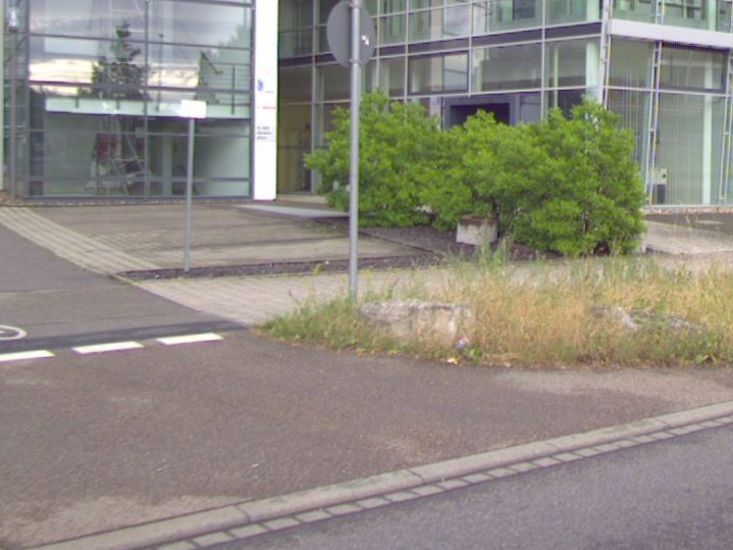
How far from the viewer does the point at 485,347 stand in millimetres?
8334

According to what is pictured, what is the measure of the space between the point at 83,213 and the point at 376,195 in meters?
7.53

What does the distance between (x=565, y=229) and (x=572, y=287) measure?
18.8 feet

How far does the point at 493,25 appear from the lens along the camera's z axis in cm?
2671

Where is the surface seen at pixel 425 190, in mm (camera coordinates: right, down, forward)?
(1098, -1497, 18469)

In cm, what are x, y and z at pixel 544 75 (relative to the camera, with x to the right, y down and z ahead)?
(437, -469, 2420)

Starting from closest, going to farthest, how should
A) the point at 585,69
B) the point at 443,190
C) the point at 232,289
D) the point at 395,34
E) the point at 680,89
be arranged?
the point at 232,289
the point at 443,190
the point at 680,89
the point at 585,69
the point at 395,34

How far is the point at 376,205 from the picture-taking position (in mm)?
18621

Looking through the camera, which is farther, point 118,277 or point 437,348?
point 118,277

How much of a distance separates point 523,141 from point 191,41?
1825cm

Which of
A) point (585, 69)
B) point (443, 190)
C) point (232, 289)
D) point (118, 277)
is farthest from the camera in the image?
point (585, 69)

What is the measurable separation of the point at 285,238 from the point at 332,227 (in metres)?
1.76

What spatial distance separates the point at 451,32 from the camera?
32.7 m

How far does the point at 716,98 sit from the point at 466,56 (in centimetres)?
750

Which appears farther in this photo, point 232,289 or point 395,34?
point 395,34

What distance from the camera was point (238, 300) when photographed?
11.1 metres

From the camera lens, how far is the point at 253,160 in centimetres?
2815

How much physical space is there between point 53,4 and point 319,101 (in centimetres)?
819

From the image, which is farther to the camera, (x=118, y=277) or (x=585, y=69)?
(x=585, y=69)

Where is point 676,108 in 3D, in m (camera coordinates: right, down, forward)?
(8.46, -4.34, 26.66)

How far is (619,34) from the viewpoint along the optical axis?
23556 millimetres

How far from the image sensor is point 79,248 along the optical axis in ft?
52.7

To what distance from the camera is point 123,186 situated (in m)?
29.1
